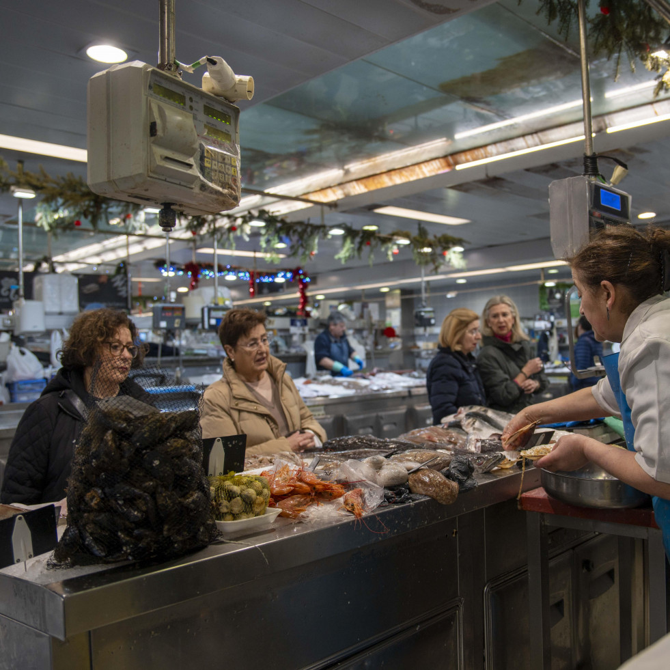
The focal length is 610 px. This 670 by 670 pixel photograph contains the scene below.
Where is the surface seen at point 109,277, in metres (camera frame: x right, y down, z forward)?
(-3.09, -0.79, 8.43)

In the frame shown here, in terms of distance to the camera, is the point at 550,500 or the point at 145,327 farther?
the point at 145,327

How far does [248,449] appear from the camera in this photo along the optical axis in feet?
10.2

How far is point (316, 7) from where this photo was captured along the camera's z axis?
134 inches

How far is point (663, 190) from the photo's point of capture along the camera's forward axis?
843 cm

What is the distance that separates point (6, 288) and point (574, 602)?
802 centimetres

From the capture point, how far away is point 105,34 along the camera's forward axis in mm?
3689

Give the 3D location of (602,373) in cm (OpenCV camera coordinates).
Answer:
(127, 18, 293)

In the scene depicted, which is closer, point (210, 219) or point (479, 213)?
point (210, 219)

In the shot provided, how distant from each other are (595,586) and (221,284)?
689 inches

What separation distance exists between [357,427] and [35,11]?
16.1 feet

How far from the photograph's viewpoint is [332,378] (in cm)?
808

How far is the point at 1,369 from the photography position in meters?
8.27

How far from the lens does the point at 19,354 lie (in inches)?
297

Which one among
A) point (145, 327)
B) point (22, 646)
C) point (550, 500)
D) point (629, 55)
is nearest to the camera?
point (22, 646)

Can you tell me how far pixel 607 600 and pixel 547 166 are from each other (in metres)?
5.13

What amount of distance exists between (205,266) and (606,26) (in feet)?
22.4

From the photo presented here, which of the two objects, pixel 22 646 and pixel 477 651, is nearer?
pixel 22 646

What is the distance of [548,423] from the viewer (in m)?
2.55

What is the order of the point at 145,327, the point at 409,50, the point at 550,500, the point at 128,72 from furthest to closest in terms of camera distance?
the point at 145,327, the point at 409,50, the point at 550,500, the point at 128,72

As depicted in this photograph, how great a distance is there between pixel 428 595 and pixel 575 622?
3.49 feet

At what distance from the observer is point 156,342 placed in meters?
9.09

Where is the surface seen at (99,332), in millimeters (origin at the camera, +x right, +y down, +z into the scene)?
(-1031, -9, 2691)
